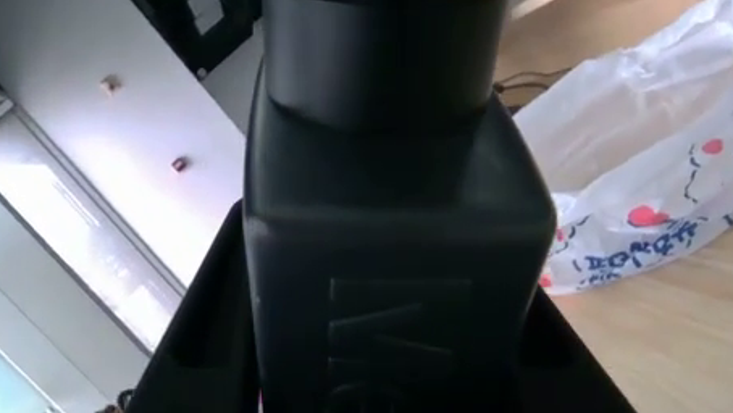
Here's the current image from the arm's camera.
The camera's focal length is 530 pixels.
Comparing the surface at 149,258 with the bottle at 383,262, the nearer to the camera is the bottle at 383,262.
Depth-wise, of the surface at 393,26 and the surface at 173,205, the nearer is the surface at 393,26.
The difference in camera distance, the surface at 31,31 minus the surface at 301,294, is 119.4 in.
In camera coordinates, the surface at 291,307 has a depth of 2.6 in.
Measured from the camera, the surface at 460,44 is 2.6 in away.
The distance separating the bottle at 383,262 and the surface at 301,294 is roughly 0.4 in.
